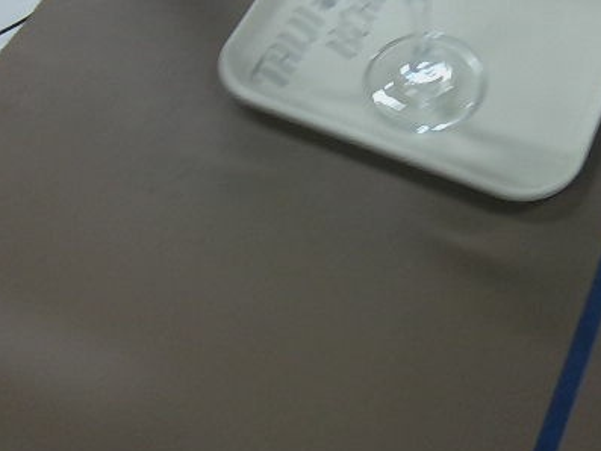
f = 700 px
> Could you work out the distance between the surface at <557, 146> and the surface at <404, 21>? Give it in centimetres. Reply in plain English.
Just about 12.6 cm.
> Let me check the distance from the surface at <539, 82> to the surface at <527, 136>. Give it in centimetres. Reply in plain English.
Approximately 3.8 cm.
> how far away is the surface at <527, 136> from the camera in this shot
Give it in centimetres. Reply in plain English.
Looks like 38.0 cm.
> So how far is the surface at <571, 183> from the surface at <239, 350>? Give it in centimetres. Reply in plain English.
It's about 19.6 cm.
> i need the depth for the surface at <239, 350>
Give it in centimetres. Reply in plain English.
Estimated at 36.5 cm.
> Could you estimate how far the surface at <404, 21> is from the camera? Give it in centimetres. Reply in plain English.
Its depth is about 43.1 cm.
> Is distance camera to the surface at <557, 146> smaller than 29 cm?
No.
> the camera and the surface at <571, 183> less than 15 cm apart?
No.
